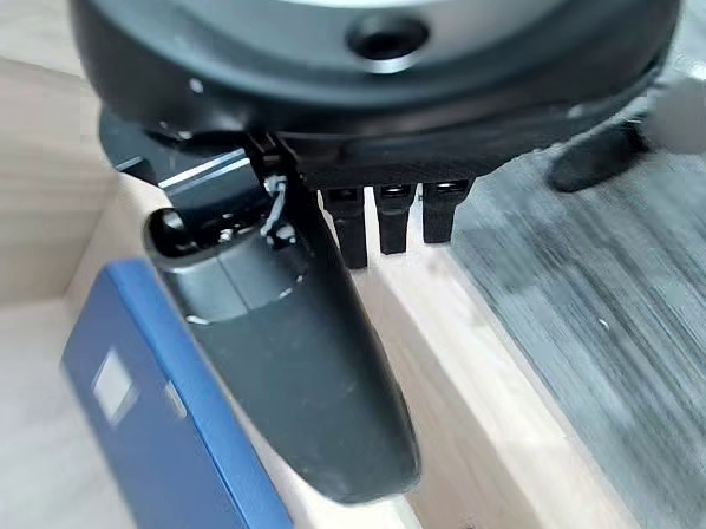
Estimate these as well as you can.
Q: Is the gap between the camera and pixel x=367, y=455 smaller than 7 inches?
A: Yep.
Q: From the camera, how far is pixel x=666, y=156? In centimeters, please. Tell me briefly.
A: Pixel x=666, y=156 is at a depth of 55.1 centimeters.
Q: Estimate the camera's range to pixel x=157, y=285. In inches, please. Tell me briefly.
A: Along the camera's viewing axis, pixel x=157, y=285 is 12.4 inches out.
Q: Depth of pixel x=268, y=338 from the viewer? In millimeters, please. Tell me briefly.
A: From where the picture was taken, pixel x=268, y=338 is about 62 millimeters away.
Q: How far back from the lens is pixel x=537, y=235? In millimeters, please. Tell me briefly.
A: Pixel x=537, y=235 is at a depth of 619 millimeters.
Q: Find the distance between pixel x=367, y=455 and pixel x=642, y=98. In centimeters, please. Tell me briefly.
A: Pixel x=642, y=98 lies at a distance from pixel x=367, y=455 of about 68.0 centimeters.
